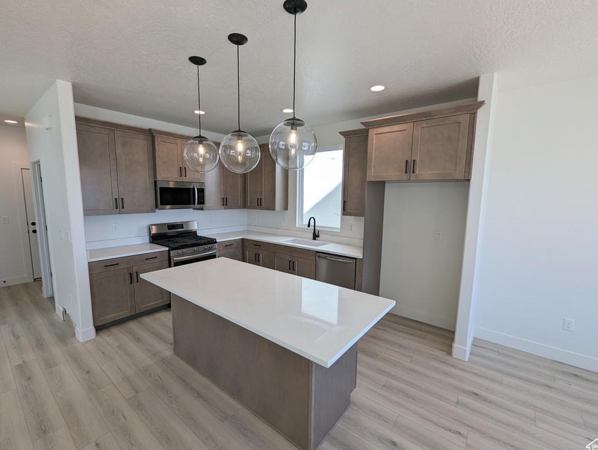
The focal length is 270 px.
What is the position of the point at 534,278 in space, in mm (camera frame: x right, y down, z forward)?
(2417, 554, 2821)

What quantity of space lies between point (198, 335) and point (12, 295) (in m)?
3.90

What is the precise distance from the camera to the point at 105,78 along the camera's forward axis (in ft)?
8.25

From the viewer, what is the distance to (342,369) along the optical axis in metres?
1.92

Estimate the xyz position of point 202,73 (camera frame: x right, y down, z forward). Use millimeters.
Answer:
(-856, -1351, 2375)

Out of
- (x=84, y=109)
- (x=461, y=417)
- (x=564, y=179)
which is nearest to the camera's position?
(x=461, y=417)

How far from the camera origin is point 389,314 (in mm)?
3753

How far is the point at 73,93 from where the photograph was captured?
2.77 m

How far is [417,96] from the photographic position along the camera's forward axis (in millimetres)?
2973

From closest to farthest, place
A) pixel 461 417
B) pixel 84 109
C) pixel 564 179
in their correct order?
pixel 461 417 → pixel 564 179 → pixel 84 109

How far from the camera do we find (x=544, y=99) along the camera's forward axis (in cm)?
264

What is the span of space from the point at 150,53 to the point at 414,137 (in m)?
2.51

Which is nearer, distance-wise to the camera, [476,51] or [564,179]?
[476,51]

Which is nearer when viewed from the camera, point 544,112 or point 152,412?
point 152,412

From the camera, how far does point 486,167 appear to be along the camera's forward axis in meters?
2.61

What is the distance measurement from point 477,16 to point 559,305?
2763 mm

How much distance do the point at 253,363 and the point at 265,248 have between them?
2465mm

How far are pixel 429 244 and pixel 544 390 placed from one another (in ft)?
5.40

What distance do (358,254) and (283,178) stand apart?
203 cm

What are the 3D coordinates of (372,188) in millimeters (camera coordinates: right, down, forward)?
(905, -451, 3351)

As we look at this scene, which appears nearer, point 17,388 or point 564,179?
point 17,388

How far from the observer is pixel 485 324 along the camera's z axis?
3.12m

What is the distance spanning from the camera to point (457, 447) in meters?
1.79
